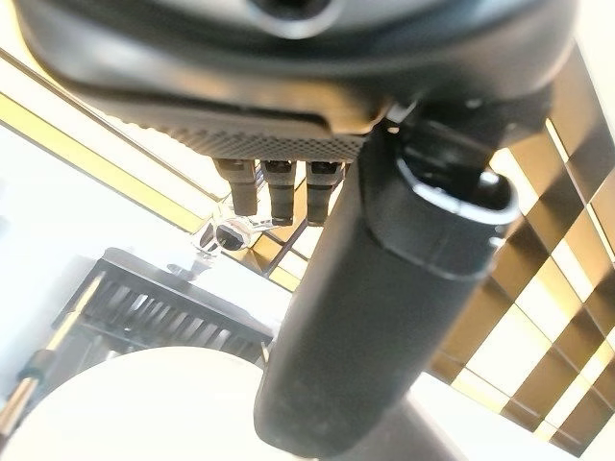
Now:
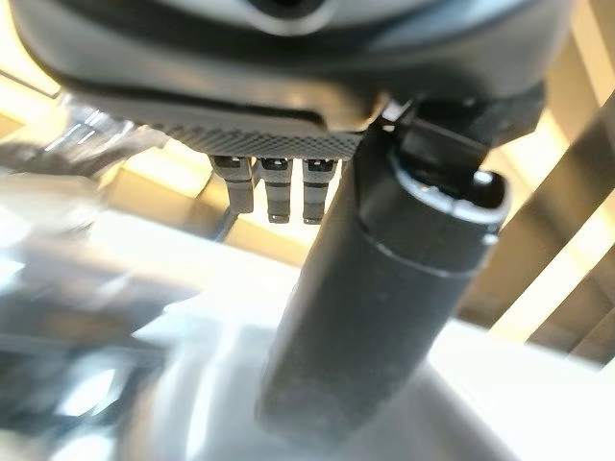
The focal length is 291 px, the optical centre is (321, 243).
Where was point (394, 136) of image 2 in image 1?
on the gripper
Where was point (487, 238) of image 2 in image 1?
on the gripper
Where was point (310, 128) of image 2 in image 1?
on the gripper
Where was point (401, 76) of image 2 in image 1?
on the gripper
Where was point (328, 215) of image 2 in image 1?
on the gripper
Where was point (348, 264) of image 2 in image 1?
on the gripper
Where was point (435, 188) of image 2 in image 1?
on the gripper
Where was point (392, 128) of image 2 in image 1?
on the gripper
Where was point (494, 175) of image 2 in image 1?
on the gripper
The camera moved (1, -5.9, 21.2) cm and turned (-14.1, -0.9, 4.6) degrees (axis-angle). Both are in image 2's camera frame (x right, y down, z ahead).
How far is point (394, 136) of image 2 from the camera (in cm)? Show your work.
Same point in image 1: it moves with the camera, so can't triangulate
Depth by eye: about 5.3 cm
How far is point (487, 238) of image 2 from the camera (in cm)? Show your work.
Same point in image 1: it moves with the camera, so can't triangulate
Depth by eye: about 5.1 cm
